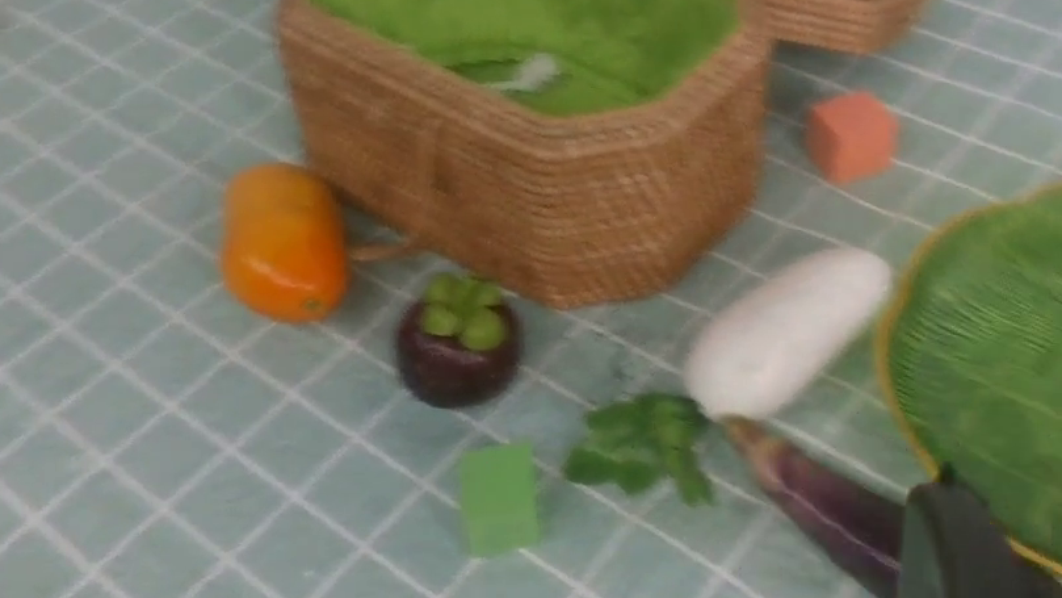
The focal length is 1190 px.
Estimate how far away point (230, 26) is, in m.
0.86
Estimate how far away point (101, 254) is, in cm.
70.8
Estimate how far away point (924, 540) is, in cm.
9.8
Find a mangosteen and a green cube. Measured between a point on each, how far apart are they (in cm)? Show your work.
Mangosteen: pixel (458, 329), depth ≈ 56.7 cm
Green cube: pixel (499, 473), depth ≈ 53.2 cm
Offset across the image ≈ 6.7 cm
Depth offset = 56.7 - 53.2 = 3.5 cm
Straight-line distance = sqrt(offset across the image^2 + depth offset^2) = sqrt(6.7^2 + 3.5^2) = 7.6 cm
